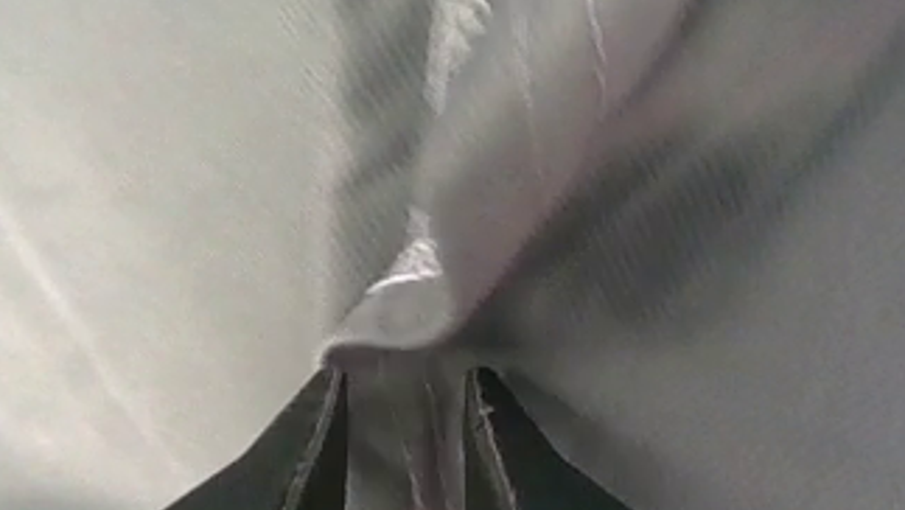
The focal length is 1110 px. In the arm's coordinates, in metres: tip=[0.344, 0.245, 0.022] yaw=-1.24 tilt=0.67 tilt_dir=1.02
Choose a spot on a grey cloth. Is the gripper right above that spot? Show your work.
Grey cloth: pixel (721, 1)
Going straight down, the gripper lands at: (413, 382)
Gap right in the picture ≈ 0.036 m
Gap up in the picture ≈ 0.054 m
Picture right, in the arm's axes = (cos(yaw), sin(yaw)) = (cos(-1.24), sin(-1.24)) = (0.325, -0.946)
Picture up, in the arm's axes = (-sin(yaw), cos(yaw)) = (0.946, 0.325)
Move = gap right · picture right + gap up · picture up = 0.036 · (0.325, -0.946) + 0.054 · (0.946, 0.325) = (0.063, -0.017) m
New position = tip + move = (0.344, 0.245) + (0.063, -0.017) = (0.407, 0.228) m
Length of the move = √(0.063² + (-0.017)²) = 0.065 m
Lined up (within 0.02 m)? 0.065 ≥ 0.02, so no
